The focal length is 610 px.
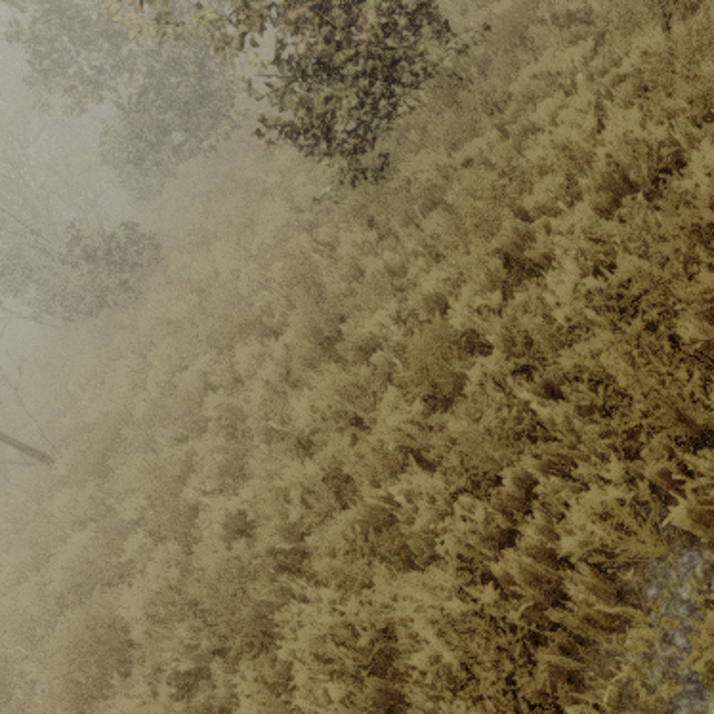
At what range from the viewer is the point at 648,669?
9.35 feet

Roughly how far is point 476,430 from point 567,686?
1.60m

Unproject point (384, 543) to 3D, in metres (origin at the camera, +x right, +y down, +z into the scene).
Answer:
(0.23, 1.43, 4.76)

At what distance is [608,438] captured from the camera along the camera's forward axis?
3.67 meters

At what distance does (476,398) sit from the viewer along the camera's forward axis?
4.60 m

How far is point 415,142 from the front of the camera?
26.1 feet

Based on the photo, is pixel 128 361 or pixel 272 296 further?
pixel 128 361

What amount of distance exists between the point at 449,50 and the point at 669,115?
2979 mm

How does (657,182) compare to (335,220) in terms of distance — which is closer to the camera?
(657,182)

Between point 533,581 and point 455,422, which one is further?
point 455,422

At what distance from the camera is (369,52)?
611cm

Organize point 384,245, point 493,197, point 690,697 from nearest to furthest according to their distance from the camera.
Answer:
point 690,697 → point 493,197 → point 384,245

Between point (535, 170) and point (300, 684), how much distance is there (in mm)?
4431

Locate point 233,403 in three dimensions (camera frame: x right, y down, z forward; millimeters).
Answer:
(-1468, 558, 7652)

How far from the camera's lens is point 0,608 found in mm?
8982

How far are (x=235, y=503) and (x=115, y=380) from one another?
21.2 ft

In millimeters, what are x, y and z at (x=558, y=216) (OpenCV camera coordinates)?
(1662, -1154, 4840)

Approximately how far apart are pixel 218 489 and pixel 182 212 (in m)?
11.0

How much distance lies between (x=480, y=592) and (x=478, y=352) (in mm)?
2203

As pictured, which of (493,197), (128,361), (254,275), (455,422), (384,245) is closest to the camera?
(455,422)

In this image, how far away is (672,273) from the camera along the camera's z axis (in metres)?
3.77

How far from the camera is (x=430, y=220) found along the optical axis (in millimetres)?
6498

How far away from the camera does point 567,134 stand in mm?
4934
